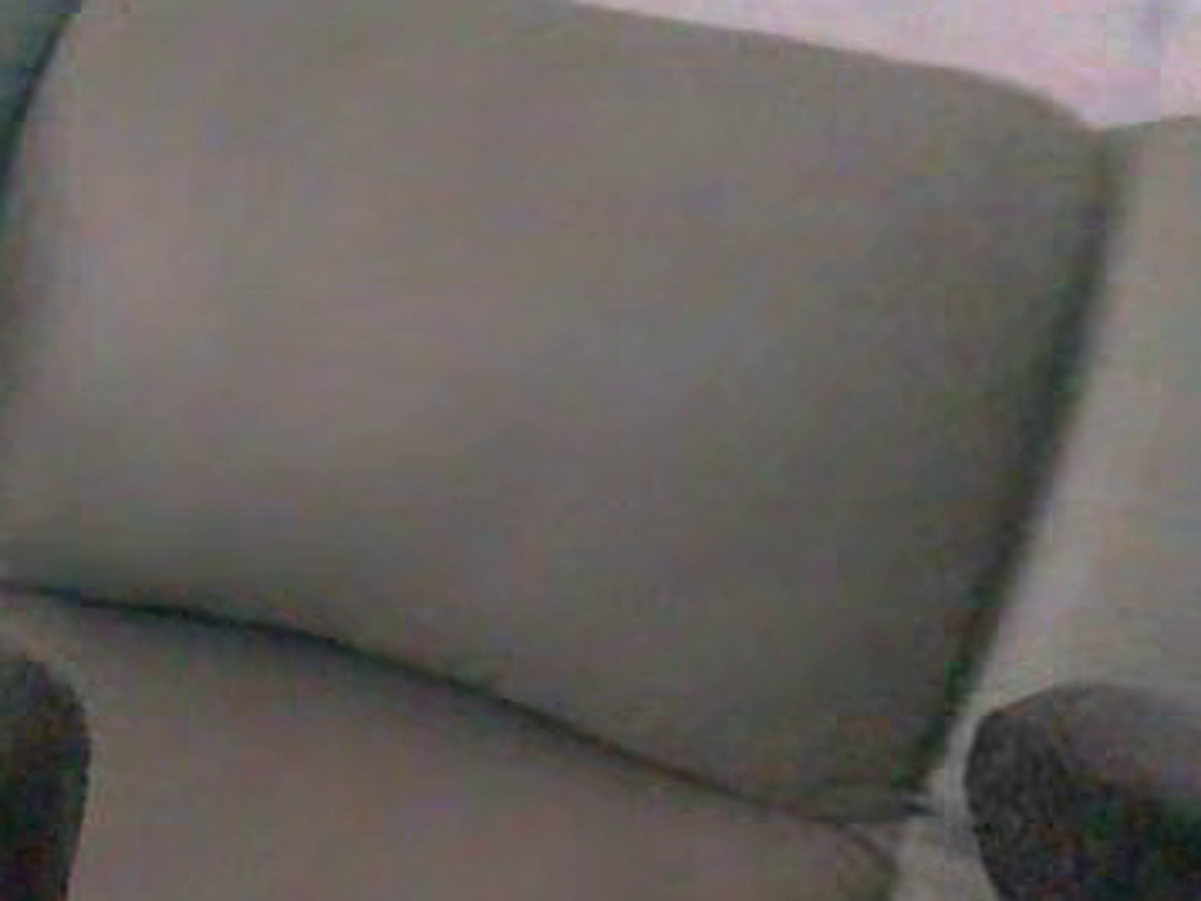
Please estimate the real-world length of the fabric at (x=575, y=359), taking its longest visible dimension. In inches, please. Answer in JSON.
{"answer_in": 19.3}
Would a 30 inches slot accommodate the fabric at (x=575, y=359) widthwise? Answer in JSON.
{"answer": true}
